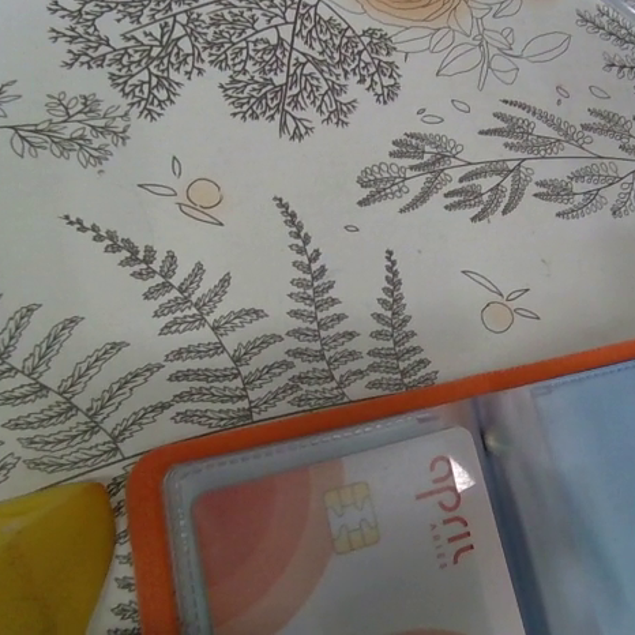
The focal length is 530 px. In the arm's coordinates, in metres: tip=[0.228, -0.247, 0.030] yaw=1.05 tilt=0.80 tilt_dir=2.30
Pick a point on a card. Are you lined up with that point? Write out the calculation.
Card: at (368, 543)
Where the gripper would land if it went straight down: (365, 501)
Gap right in the picture ≈ 0.000 m
Gap up in the picture ≈ -0.007 m
Picture right, in the arm's axes = (cos(yaw), sin(yaw)) = (cos(1.05), sin(1.05)) = (0.498, 0.867)
Picture up, in the arm's axes = (-sin(yaw), cos(yaw)) = (-0.867, 0.498)
Move = gap right * picture right + gap up * picture up = 0.000 * (0.498, 0.867) + (-0.007) * (-0.867, 0.498) = (0.006, -0.003) m
New position = tip + move = (0.228, -0.247) + (0.006, -0.003) = (0.234, -0.250) m
Length of the move = sqrt(0.006^2 + (-0.003)^2) = 0.007 m
Lined up (within 0.02 m)? 0.007 < 0.02, so yes
